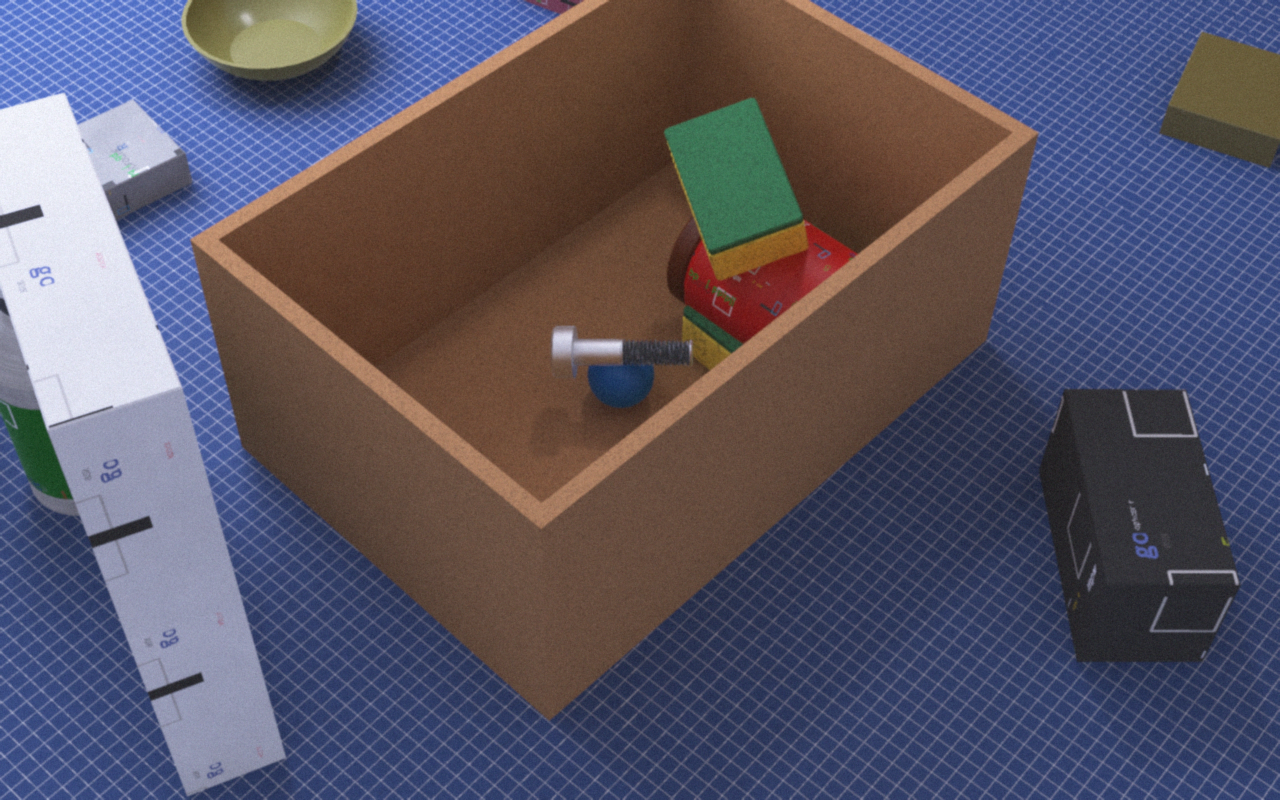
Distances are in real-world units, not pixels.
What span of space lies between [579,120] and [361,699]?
0.383 m

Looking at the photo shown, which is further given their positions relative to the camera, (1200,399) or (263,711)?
(1200,399)

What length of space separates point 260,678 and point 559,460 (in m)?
0.249

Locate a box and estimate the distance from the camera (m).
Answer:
[1136, 527], 0.901 m

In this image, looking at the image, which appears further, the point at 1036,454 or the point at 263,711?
the point at 1036,454

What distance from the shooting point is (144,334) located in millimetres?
684

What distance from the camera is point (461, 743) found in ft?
2.943

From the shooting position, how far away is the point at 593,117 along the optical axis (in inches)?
42.64

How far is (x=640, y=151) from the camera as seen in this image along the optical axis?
1.146 meters

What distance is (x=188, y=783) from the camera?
86.6cm

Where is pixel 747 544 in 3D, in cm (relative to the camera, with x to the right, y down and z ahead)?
(6.1, 8.1, 97.7)

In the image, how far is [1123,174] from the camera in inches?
46.80

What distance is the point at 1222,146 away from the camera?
1.200m

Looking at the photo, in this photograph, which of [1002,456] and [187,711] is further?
[1002,456]

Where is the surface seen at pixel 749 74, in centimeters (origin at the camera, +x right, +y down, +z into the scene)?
(6.9, -20.5, 109.2)

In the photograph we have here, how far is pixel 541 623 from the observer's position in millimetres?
839

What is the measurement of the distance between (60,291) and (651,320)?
0.458m

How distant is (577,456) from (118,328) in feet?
1.236

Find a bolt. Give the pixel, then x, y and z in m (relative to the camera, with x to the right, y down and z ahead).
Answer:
[611,352], at (-0.016, -0.027, 1.000)
